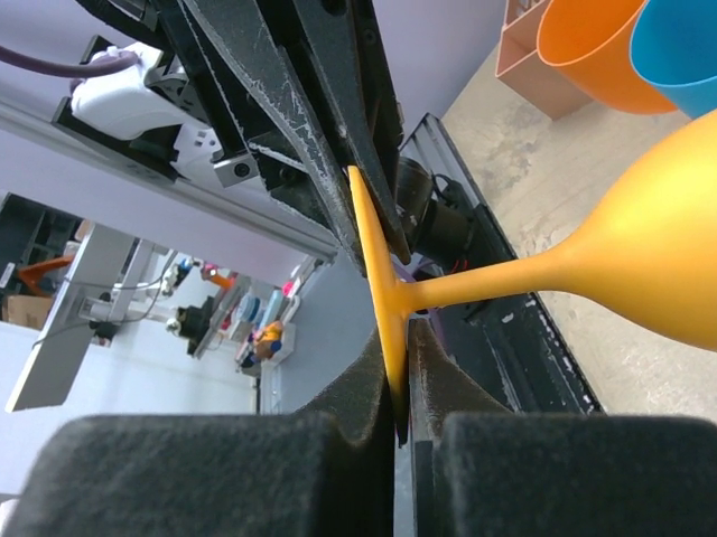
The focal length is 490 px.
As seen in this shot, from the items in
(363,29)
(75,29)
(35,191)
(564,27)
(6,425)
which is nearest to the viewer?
(363,29)

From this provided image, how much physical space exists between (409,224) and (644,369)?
0.25 metres

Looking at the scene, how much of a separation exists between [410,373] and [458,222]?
1.483 feet

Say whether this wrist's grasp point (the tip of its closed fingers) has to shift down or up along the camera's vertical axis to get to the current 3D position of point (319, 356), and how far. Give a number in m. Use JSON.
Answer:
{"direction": "down", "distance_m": 0.125}

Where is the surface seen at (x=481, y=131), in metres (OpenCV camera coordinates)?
(0.162, -0.181, 0.630)

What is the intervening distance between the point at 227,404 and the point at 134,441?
330.3cm

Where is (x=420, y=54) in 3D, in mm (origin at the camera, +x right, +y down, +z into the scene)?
(92, -313, 706)

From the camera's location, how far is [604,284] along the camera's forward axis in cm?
12.2

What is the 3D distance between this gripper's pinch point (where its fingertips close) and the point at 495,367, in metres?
0.33

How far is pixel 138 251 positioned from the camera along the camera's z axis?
124.0 cm

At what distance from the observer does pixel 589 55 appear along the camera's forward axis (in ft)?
0.83

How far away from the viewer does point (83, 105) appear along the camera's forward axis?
424 mm

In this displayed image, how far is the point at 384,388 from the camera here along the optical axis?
0.301 ft

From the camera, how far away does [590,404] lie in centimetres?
35.4

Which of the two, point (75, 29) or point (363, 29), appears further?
point (75, 29)

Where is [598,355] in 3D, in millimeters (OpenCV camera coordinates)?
(191, 69, 367)

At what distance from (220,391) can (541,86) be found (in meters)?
3.05

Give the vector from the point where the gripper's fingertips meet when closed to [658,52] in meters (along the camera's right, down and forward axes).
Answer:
(0.132, -0.124, 0.075)

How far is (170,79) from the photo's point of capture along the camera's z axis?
0.971 ft

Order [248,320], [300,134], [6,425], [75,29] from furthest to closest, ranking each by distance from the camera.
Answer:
[6,425]
[248,320]
[75,29]
[300,134]

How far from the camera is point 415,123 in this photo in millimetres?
786

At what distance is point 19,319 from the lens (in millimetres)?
2990

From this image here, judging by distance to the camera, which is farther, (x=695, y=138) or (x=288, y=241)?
(x=288, y=241)

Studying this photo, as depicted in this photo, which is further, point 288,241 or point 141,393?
point 141,393

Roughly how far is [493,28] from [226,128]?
1.999 feet

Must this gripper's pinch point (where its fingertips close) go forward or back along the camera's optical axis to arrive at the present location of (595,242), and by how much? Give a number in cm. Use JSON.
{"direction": "back", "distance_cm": 2.7}

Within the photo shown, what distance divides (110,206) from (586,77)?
2.658 ft
